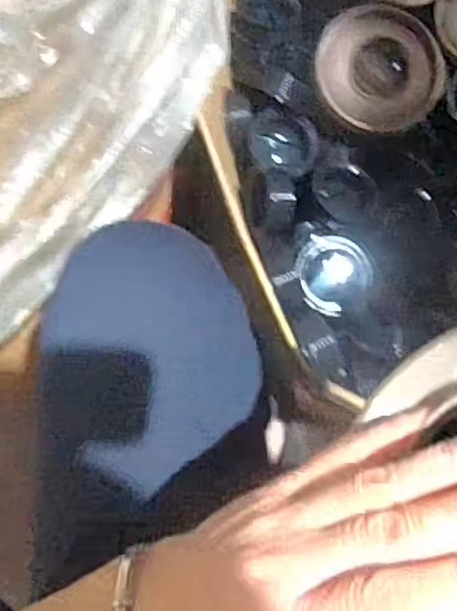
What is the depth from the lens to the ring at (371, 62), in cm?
68.4
